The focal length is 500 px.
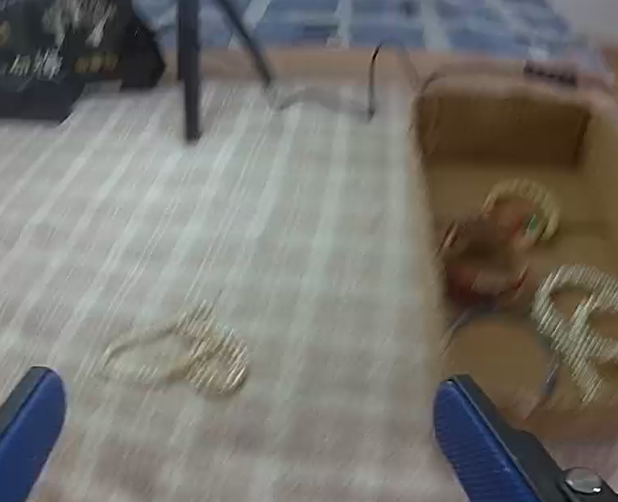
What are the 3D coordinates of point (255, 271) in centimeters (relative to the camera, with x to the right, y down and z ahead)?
(-3.5, 1.3, 32.5)

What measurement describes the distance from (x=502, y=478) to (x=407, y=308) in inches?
8.70

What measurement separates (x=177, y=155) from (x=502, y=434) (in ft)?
1.280

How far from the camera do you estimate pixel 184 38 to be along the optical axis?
1.379ft

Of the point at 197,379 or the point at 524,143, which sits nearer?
the point at 197,379

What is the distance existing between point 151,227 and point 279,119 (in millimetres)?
174

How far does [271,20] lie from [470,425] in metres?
0.742

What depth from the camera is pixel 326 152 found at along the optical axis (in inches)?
16.56

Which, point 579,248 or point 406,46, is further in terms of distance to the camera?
point 406,46

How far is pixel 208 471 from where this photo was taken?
23.1 centimetres

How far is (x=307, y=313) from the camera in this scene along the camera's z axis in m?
0.300

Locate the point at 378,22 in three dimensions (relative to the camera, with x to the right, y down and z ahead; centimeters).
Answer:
(11.3, -34.5, 69.6)

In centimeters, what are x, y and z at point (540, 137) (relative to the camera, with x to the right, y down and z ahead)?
(19.7, -9.2, 37.8)

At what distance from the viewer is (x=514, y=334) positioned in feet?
0.896

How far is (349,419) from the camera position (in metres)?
0.250

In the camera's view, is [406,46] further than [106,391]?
Yes

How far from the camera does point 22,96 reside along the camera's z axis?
0.460ft

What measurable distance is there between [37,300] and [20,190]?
0.489ft

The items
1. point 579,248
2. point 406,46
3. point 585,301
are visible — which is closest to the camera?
point 585,301

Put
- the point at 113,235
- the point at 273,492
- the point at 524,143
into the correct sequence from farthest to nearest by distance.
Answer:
the point at 524,143
the point at 113,235
the point at 273,492

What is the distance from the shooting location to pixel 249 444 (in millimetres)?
242

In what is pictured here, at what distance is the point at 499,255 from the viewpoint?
31.3cm

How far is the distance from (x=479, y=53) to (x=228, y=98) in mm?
352
